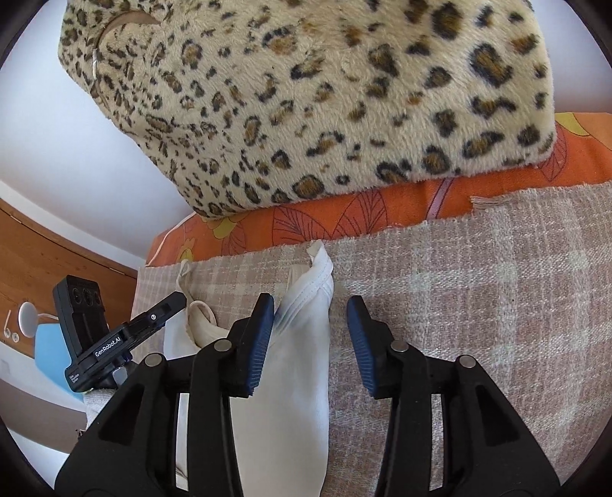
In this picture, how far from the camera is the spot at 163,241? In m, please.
0.398 m
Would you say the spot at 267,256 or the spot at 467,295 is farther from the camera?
the spot at 267,256
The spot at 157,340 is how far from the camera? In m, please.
0.278 m
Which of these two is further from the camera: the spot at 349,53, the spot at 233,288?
the spot at 233,288
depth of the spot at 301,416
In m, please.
0.107 m
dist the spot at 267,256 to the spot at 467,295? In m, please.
0.144 m
